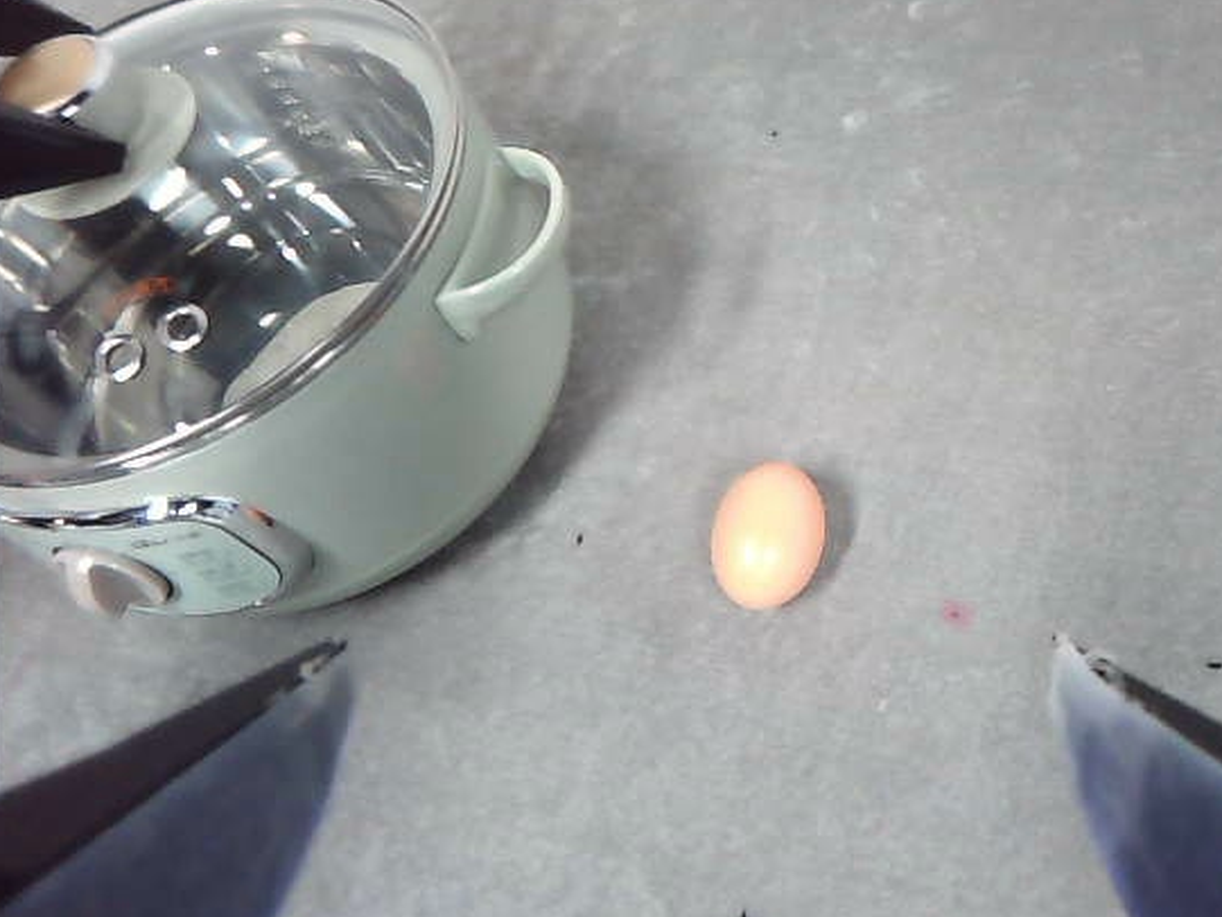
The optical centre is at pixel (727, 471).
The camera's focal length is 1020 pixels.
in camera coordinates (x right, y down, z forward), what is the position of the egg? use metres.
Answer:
(0.014, 0.026, 0.373)
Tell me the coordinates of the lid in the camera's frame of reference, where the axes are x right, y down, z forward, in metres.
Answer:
(-0.244, -0.079, 0.453)
